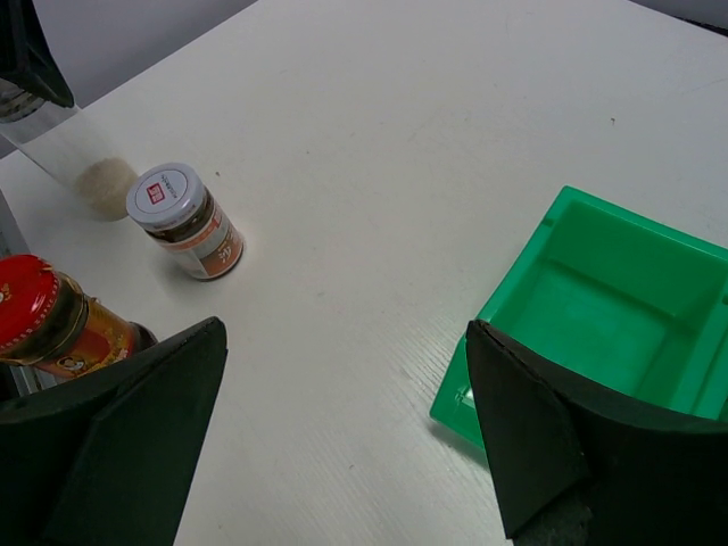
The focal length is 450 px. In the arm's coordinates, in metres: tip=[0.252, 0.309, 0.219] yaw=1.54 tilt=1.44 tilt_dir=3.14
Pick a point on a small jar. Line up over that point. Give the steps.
Small jar: at (171, 201)
Where the gripper would land: (401, 447)
Offset right in the picture ~ -0.163 m
Offset up in the picture ~ 0.165 m
Picture right, in the arm's axes = (cos(yaw), sin(yaw)) = (cos(1.54), sin(1.54)) = (0.031, 1.000)
Picture up, in the arm's axes = (-sin(yaw), cos(yaw)) = (-1.000, 0.031)
Move = offset right * picture right + offset up * picture up = -0.163 * (0.031, 1.000) + 0.165 * (-1.000, 0.031) = (-0.170, -0.158) m
Target = tip + move = (0.252, 0.309) + (-0.170, -0.158) = (0.082, 0.151) m
Distance to move = sqrt((-0.170)**2 + (-0.158)**2) = 0.232 m
Lined up already (within 0.02 m)? 0.232 >= 0.02, so no
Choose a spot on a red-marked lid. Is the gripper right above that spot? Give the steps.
Red-marked lid: at (29, 281)
Where the gripper would land: (401, 447)
Offset right in the picture ~ -0.216 m
Offset up in the picture ~ 0.076 m
Picture right, in the arm's axes = (cos(yaw), sin(yaw)) = (cos(1.54), sin(1.54)) = (0.031, 1.000)
Picture up, in the arm's axes = (-sin(yaw), cos(yaw)) = (-1.000, 0.031)
Move = offset right * picture right + offset up * picture up = -0.216 * (0.031, 1.000) + 0.076 * (-1.000, 0.031) = (-0.083, -0.214) m
Target = tip + move = (0.252, 0.309) + (-0.083, -0.214) = (0.169, 0.095) m
Distance to move = sqrt((-0.083)**2 + (-0.214)**2) = 0.230 m
Lined up (within 0.02 m)? 0.230 >= 0.02, so no
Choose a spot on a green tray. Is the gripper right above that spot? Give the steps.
Green tray: at (610, 292)
Where the gripper would land: (401, 447)
Offset right in the picture ~ 0.167 m
Offset up in the picture ~ 0.107 m
Picture right, in the arm's axes = (cos(yaw), sin(yaw)) = (cos(1.54), sin(1.54)) = (0.031, 1.000)
Picture up, in the arm's axes = (-sin(yaw), cos(yaw)) = (-1.000, 0.031)
Move = offset right * picture right + offset up * picture up = 0.167 * (0.031, 1.000) + 0.107 * (-1.000, 0.031) = (-0.102, 0.170) m
Target = tip + move = (0.252, 0.309) + (-0.102, 0.170) = (0.150, 0.479) m
Distance to move = sqrt((-0.102)**2 + 0.170**2) = 0.198 m
Lined up (within 0.02 m)? 0.198 >= 0.02, so no
